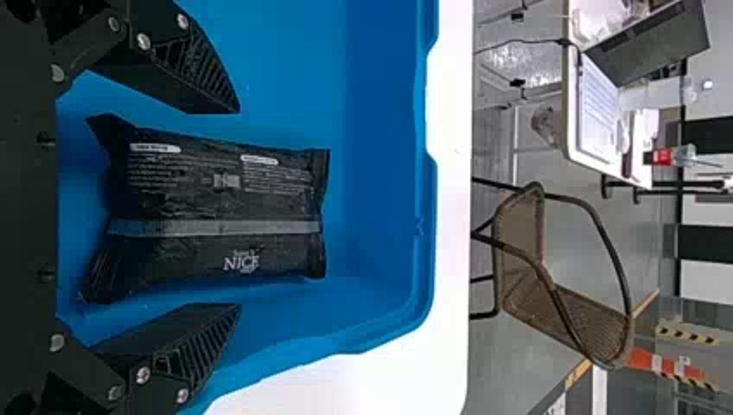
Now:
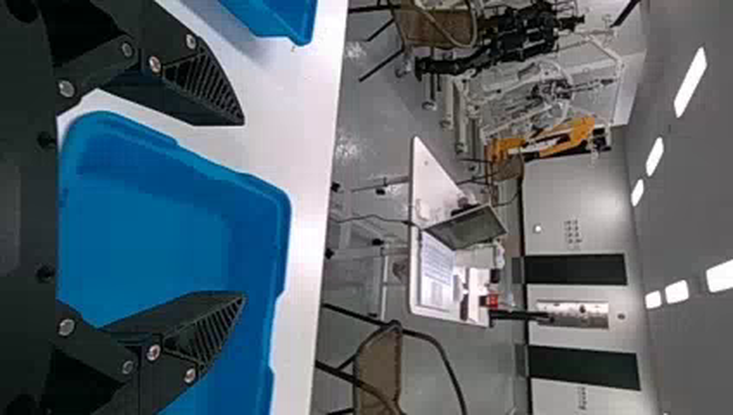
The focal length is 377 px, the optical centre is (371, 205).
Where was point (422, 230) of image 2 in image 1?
[582, 53]
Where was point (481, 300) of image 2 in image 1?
[645, 156]
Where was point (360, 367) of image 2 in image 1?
[499, 229]
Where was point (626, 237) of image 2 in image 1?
out of view
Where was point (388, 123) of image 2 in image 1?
out of view
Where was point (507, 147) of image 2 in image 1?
out of view
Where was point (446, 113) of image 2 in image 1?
out of view
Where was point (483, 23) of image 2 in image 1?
out of view
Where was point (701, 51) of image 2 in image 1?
out of view
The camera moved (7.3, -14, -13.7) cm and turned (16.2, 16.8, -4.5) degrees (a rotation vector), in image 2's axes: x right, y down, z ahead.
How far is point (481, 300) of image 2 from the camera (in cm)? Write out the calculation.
Same point in image 1: (645, 156)
Lens distortion: small
Corrected for the turn = (645, 156) rotated by (-16.2, -16.8, 4.5) degrees = (502, 278)
Shift in y = 278 − 300 = -22 px
Pixels from centre = 278 − 205 = 73 px
Depth = (focal length × move down − pixels from centre × move ahead) / shift = (377 × (-14) − 73 × (-13.7)) / (-22) = (-5278 − (-1000.1)) / (-22) = -4277.9 / (-22) = 194.4 cm
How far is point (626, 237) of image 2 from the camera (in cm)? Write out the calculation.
Same point in image 1: out of view, so can't triangulate
Estimated depth ≈ 643.6 cm
